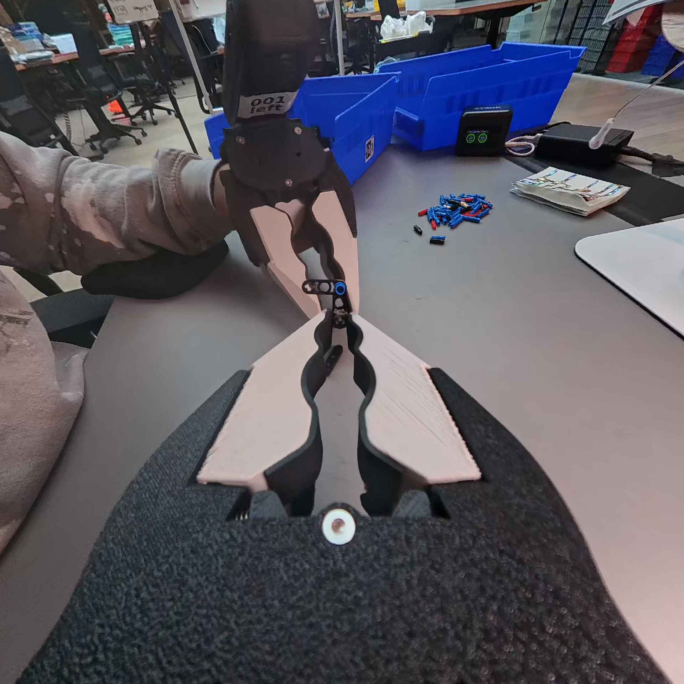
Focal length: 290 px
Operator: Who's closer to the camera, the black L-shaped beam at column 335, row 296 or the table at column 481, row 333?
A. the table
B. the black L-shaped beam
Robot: B
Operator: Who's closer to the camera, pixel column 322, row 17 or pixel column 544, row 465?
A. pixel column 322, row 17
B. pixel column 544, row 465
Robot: B
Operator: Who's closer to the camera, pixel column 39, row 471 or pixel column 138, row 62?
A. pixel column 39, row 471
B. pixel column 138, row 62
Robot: A
